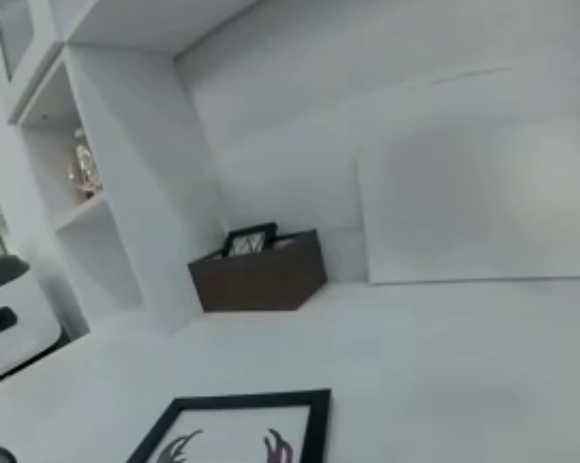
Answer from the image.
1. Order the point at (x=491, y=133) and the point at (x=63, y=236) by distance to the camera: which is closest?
the point at (x=491, y=133)
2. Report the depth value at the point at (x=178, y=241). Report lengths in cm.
54.9 cm
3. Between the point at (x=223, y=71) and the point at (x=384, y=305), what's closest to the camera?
the point at (x=384, y=305)
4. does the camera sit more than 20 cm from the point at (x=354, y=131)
yes
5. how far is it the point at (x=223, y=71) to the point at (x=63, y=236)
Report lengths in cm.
46.8 cm
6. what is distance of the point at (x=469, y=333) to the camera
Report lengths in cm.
30.0 cm
